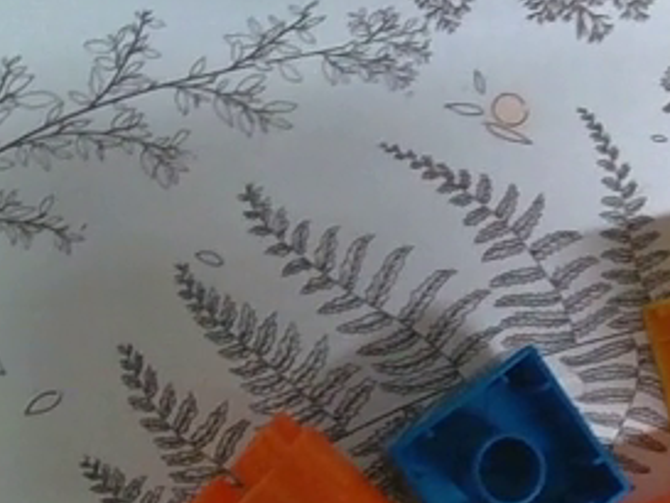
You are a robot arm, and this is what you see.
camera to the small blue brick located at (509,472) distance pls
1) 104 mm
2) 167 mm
2
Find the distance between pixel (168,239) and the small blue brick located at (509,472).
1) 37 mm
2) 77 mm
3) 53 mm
2
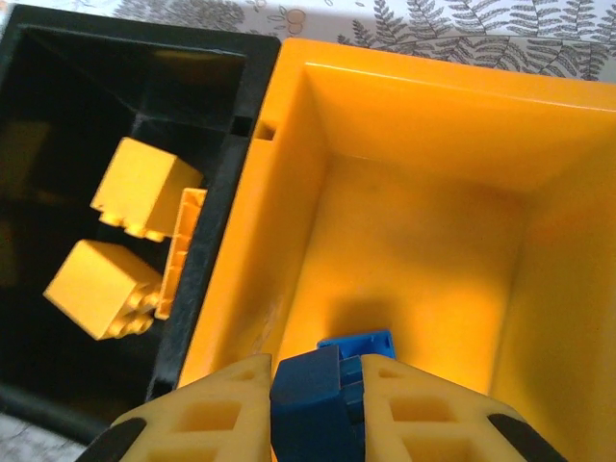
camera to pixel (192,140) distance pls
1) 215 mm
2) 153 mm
1
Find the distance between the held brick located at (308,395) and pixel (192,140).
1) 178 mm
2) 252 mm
1
